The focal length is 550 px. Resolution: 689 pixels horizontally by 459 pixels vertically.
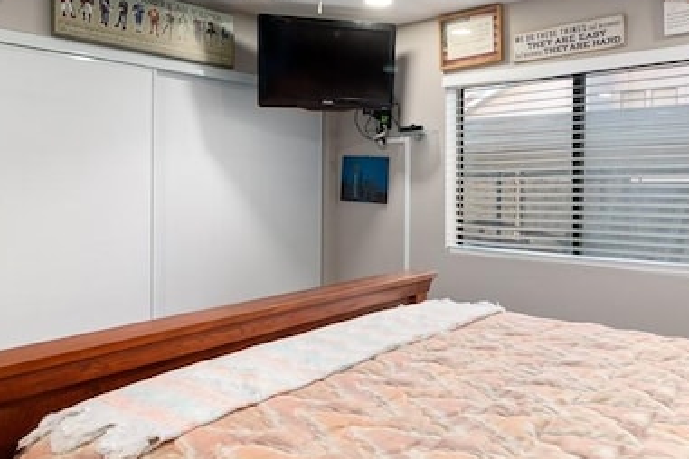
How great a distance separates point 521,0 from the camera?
299 centimetres

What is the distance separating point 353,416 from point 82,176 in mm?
2136

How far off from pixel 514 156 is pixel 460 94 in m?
0.54

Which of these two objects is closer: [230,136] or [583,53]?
[583,53]

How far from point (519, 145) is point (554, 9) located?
767 millimetres

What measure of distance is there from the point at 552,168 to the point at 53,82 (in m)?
2.60

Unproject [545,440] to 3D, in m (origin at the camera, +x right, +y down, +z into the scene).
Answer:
(0.44, 0.45, 1.16)

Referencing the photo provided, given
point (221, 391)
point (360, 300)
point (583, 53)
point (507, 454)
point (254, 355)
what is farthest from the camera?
point (583, 53)

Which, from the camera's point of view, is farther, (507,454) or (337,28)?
(337,28)

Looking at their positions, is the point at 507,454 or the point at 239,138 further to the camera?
the point at 239,138

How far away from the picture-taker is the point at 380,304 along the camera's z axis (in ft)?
8.07

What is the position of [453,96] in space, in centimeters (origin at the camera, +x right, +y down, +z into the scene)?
(69, -84, 338)

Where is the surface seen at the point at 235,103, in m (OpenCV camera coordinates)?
(-0.66, -0.78, 3.47)

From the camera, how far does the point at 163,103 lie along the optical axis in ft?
10.3

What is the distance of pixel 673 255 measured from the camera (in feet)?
8.54

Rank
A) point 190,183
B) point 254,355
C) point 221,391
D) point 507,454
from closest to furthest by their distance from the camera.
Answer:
1. point 507,454
2. point 221,391
3. point 254,355
4. point 190,183

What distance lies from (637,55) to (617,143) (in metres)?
0.46

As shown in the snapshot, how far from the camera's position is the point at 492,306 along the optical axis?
2342mm

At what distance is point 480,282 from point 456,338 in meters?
1.44

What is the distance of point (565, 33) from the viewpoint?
2828 millimetres

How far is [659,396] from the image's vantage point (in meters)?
1.35

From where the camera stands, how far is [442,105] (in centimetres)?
338

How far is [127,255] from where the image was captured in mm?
3030
